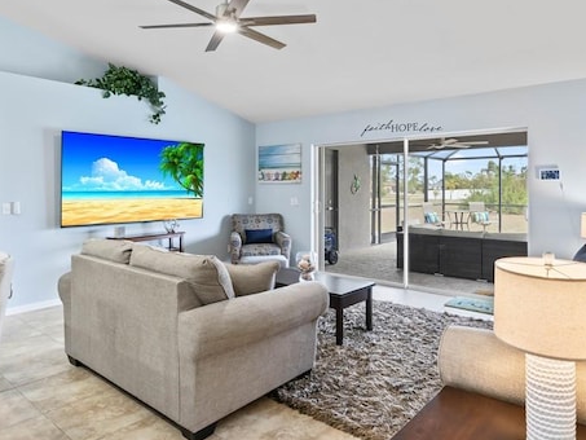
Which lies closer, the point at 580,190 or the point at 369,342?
the point at 369,342

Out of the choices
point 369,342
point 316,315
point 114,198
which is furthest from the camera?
point 114,198

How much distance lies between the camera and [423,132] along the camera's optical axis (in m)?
5.19

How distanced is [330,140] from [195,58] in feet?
7.36

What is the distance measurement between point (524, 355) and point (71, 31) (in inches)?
216

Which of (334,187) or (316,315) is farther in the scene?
(334,187)

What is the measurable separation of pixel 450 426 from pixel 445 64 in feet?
12.6

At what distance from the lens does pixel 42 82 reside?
15.4 feet

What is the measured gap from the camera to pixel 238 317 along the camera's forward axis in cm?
218

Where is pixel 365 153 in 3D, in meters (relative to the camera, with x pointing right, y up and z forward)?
(1.32, 1.22, 7.31)

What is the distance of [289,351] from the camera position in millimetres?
2614

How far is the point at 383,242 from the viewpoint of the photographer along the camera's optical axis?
7.67m

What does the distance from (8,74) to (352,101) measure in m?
4.04

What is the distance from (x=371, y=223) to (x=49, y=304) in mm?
5129

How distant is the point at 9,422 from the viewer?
2.42 meters

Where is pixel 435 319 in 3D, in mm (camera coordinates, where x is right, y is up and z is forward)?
(1407, -969, 4023)

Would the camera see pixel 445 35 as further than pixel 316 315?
Yes

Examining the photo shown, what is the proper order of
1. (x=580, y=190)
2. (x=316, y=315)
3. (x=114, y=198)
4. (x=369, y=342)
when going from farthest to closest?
(x=114, y=198), (x=580, y=190), (x=369, y=342), (x=316, y=315)

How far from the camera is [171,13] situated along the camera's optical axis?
160 inches

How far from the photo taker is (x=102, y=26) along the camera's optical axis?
454 centimetres

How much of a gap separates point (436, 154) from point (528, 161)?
1.79 metres

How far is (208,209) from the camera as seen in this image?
649 cm

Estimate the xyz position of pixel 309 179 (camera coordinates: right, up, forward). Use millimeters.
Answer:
(275, 656, 6457)
